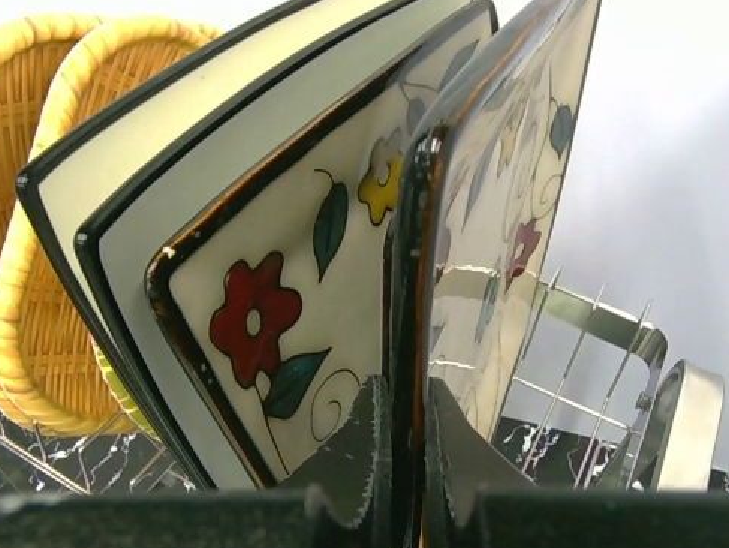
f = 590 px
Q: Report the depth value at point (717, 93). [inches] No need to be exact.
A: 16 in or so.
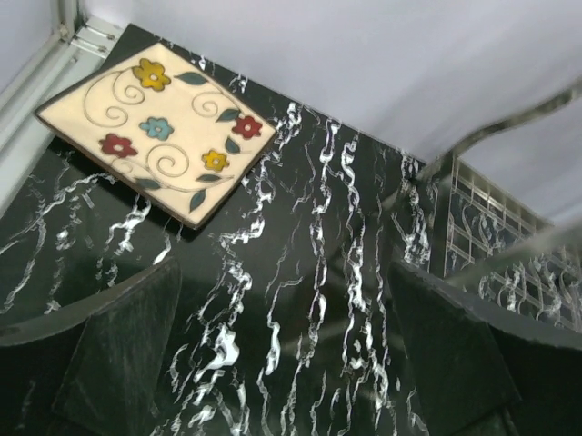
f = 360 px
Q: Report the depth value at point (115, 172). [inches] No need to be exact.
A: 15 in or so.
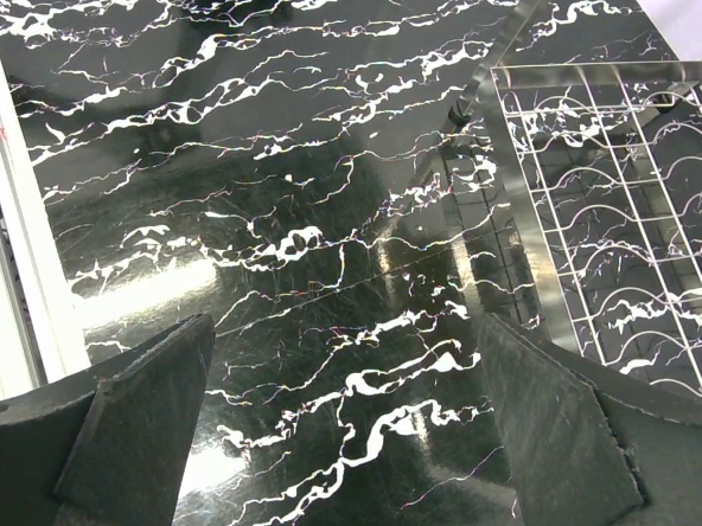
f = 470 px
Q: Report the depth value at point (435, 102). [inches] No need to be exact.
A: 19 in or so.
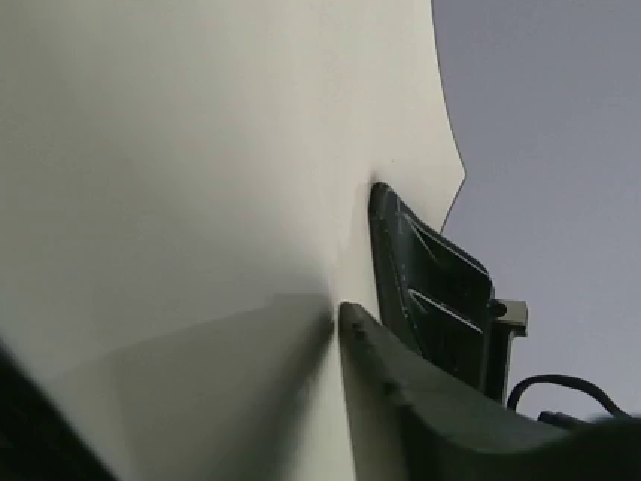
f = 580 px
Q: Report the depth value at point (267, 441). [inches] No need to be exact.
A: 5 in or so.
